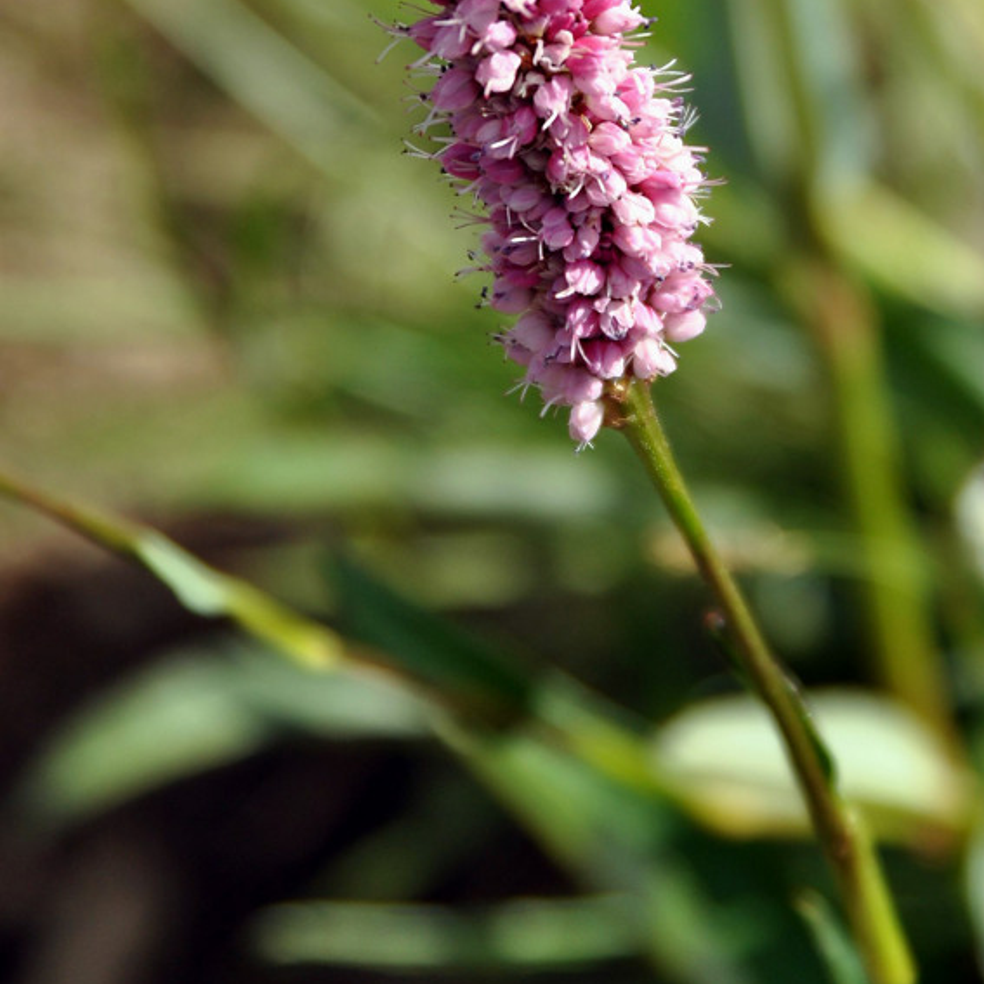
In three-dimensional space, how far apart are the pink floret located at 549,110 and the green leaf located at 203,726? 0.134 m.
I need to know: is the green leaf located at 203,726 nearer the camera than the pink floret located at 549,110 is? Nope.
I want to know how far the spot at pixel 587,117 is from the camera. 0.170 m.
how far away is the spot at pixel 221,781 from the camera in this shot 0.330 m.
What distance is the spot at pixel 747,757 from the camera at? 0.245 m.
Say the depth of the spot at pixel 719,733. 0.246 m.
